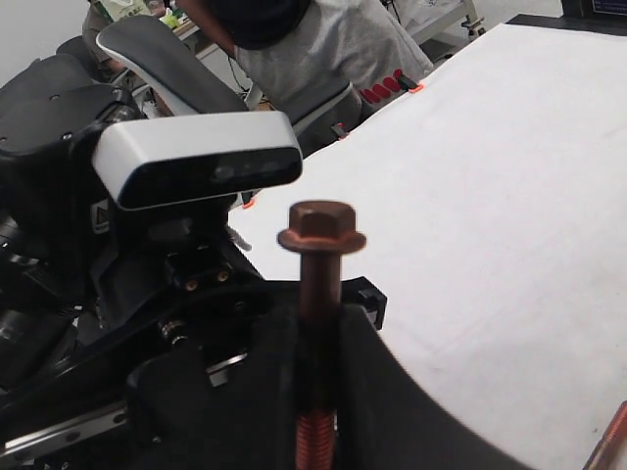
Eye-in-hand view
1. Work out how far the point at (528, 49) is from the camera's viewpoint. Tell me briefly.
Around 60.4 cm.
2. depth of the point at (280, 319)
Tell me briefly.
11.5 cm, roughly.
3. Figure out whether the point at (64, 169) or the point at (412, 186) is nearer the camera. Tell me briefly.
Closer: the point at (64, 169)
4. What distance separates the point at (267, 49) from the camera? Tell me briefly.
The camera is 119.6 cm from the point at (267, 49).
